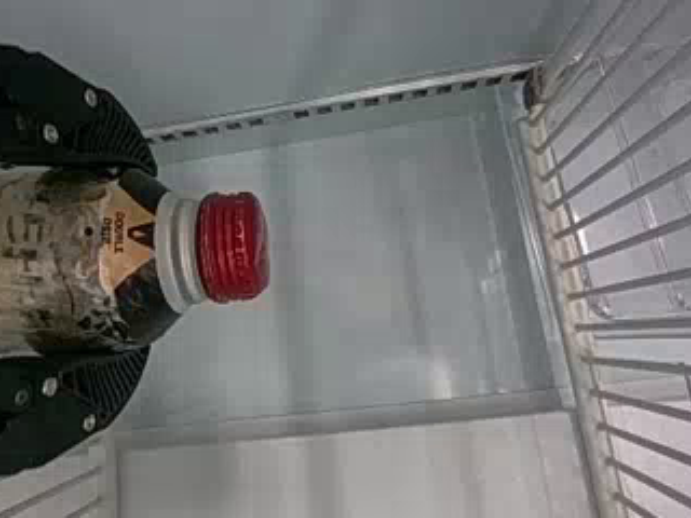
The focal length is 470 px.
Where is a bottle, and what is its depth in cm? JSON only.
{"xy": [65, 260], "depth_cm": 13.1}
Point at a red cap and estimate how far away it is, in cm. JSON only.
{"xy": [234, 262], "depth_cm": 13.1}
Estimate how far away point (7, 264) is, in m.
0.134
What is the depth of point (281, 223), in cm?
31.0
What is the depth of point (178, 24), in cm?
20.0
